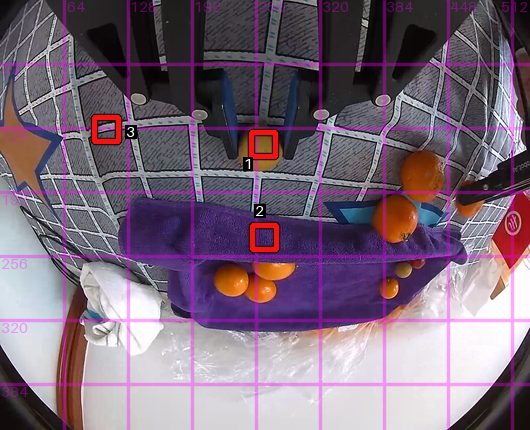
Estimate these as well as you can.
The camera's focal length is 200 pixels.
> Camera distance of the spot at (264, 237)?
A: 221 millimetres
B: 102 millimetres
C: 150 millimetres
C: 150 millimetres
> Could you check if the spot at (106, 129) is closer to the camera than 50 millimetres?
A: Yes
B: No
B: No
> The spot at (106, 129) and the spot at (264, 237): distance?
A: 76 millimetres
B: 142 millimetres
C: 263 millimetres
B: 142 millimetres
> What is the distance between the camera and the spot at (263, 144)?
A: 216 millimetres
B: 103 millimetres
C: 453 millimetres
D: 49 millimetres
B: 103 millimetres
